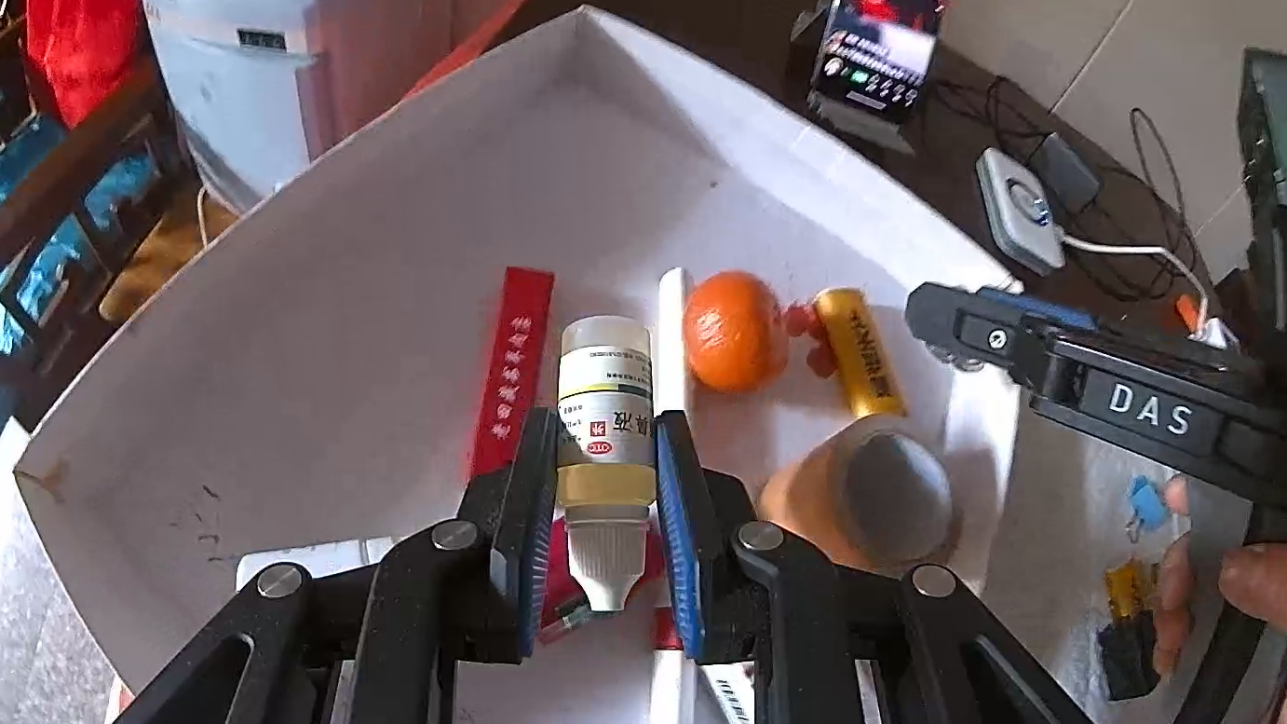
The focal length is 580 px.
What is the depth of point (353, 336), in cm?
18.2
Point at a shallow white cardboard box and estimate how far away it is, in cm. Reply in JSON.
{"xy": [295, 393], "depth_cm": 16.6}
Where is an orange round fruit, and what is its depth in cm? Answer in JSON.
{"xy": [736, 338], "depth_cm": 17.6}
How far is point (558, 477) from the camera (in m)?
0.11
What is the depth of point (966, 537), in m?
0.15
